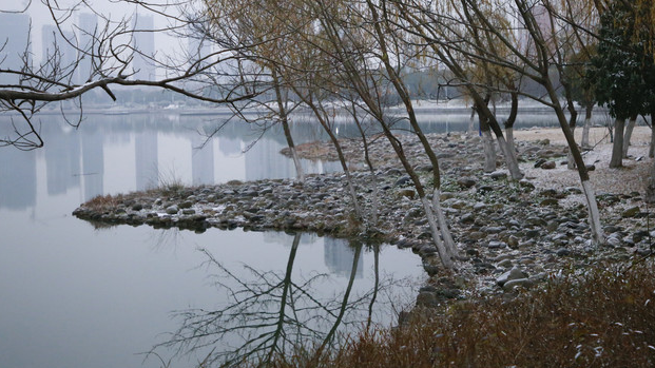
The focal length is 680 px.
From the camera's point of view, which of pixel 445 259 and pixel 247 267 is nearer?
pixel 445 259

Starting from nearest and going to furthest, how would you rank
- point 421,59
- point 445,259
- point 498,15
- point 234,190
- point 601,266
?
point 601,266, point 445,259, point 421,59, point 498,15, point 234,190

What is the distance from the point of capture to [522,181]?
13.0 metres

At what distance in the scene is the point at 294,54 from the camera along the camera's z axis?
1113 cm

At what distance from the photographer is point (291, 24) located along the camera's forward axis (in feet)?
32.3

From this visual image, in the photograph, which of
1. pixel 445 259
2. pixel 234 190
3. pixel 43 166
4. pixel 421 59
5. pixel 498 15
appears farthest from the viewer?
pixel 43 166

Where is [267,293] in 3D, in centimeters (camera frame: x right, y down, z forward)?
(-88, 160, 990)

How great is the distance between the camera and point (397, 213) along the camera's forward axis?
12925 mm

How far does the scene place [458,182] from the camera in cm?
1446

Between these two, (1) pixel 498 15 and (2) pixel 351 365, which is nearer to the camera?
(2) pixel 351 365

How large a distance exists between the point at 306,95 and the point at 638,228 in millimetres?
6006

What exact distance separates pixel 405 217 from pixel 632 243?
15.0 ft

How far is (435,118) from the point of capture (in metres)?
57.3

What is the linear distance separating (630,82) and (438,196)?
4.34m

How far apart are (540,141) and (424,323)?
58.8ft

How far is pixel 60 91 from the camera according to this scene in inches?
180

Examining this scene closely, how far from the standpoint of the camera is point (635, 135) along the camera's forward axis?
20517mm

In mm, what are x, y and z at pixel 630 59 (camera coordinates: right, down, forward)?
(4870, -2002, 10902)

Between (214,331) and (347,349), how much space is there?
12.7ft

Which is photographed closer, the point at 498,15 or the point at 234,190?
the point at 498,15

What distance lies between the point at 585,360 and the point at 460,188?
10522 millimetres

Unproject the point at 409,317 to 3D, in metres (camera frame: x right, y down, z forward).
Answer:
(0.83, 1.35, 6.86)

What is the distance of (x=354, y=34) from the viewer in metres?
11.0
